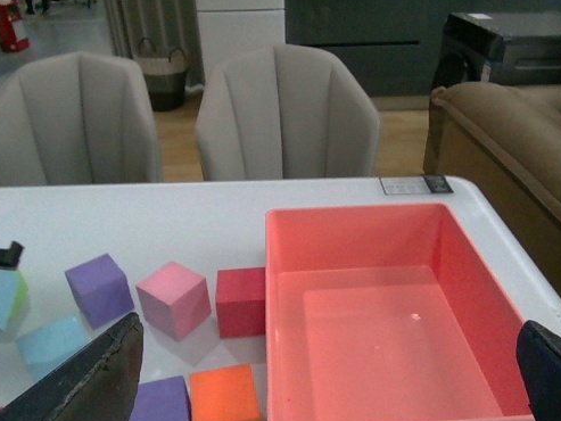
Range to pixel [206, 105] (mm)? 1036 mm.
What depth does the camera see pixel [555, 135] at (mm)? 1183 mm.
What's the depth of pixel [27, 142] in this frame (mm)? 1173 mm.
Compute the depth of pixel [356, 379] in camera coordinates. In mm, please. 492 mm.
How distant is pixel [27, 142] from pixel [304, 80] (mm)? 718 mm.
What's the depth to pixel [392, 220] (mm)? 620 mm.
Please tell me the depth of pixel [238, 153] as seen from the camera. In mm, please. 1110 mm.
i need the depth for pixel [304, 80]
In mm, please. 1081 mm.
